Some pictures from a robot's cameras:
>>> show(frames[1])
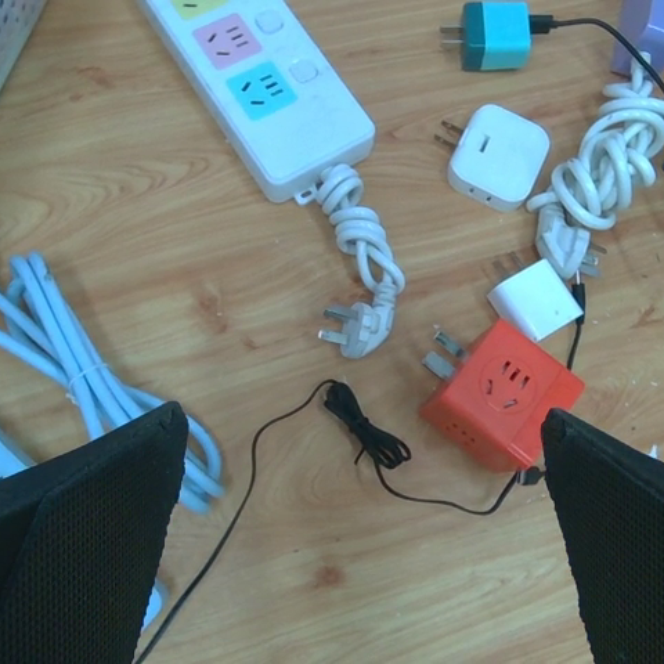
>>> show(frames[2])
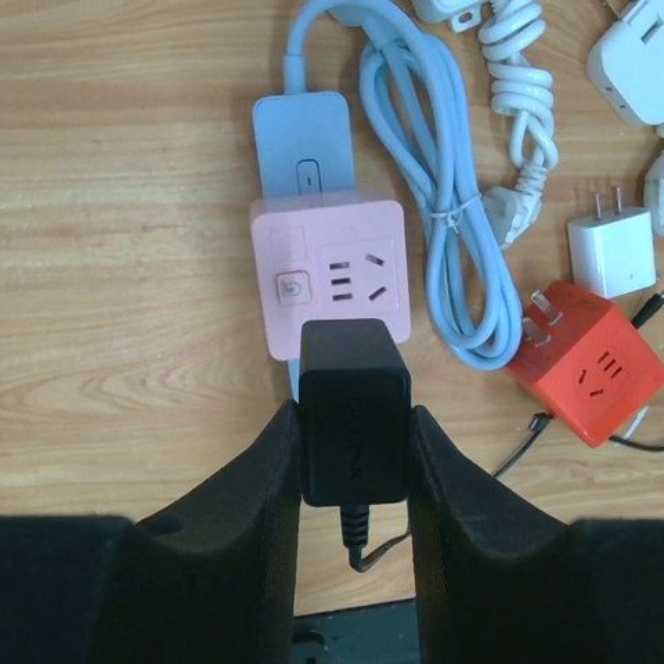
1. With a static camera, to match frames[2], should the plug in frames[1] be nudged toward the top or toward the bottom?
toward the bottom
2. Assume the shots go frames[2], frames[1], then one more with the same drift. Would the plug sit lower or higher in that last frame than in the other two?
higher
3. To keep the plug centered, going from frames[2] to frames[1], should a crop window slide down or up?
up
